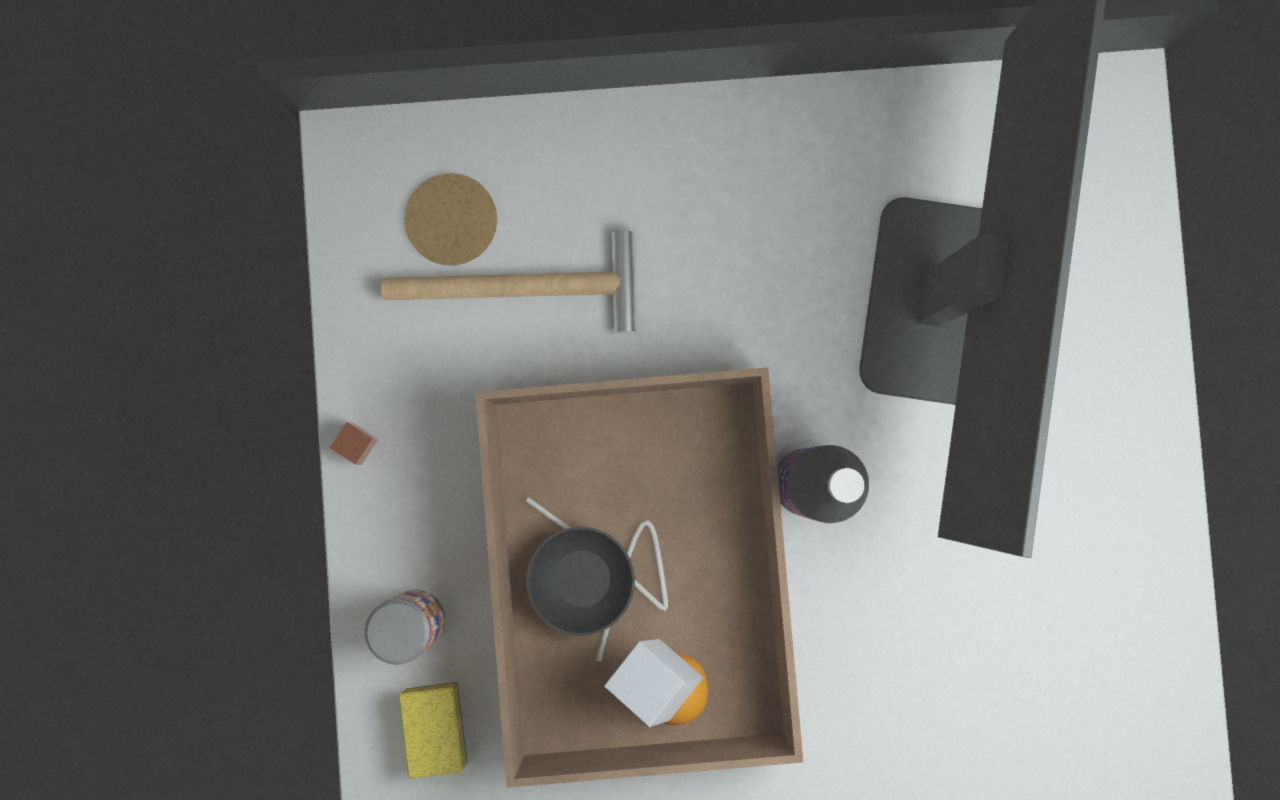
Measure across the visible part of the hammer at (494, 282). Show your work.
Actual span ≈ 27.8 cm
Endpoints: (382, 282), (636, 282)
Apparent span = 636 − 382 = 254 px
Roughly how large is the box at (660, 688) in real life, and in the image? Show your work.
Actual span ≈ 7.3 cm
Endpoints: (626, 658), (680, 706)
Apparent span = √((680 − 626)² + (706 − 658)²) = 72 px
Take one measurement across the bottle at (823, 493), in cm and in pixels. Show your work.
Actual span ≈ 7.3 cm
Endpoints: (823, 446), (823, 522)
Apparent span = 522 − 446 = 76 px
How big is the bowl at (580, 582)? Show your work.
Actual span ≈ 11.6 cm
Endpoints: (580, 527), (580, 635)
Apparent span = 635 − 527 = 108 px
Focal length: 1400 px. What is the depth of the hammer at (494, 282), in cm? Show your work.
Distance = focal length × actual span ÷ apparent span = 1400 × 27.8 ÷ 254 = 153.2 cm
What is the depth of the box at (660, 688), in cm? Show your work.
Distance = focal length × actual span ÷ apparent span = 1400 × 7.3 ÷ 72 = 141.9 cm
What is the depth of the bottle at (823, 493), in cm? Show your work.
Distance = focal length × actual span ÷ apparent span = 1400 × 7.3 ÷ 76 = 134.5 cm
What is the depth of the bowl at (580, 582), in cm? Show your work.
Distance = focal length × actual span ÷ apparent span = 1400 × 11.6 ÷ 108 = 150.4 cm
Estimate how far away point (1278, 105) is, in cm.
226.0
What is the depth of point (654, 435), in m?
1.541
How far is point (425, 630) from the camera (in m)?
1.413
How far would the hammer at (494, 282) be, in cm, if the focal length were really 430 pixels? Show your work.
Distance = focal length × actual span ÷ apparent span = 430 × 27.8 ÷ 254 = 47.1 cm
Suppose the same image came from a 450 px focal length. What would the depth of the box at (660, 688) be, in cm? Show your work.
Distance = focal length × actual span ÷ apparent span = 450 × 7.3 ÷ 72 = 45.6 cm
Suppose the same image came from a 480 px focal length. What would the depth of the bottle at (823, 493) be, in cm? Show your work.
Distance = focal length × actual span ÷ apparent span = 480 × 7.3 ÷ 76 = 46.1 cm
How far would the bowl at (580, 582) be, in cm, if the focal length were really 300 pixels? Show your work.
Distance = focal length × actual span ÷ apparent span = 300 × 11.6 ÷ 108 = 32.2 cm
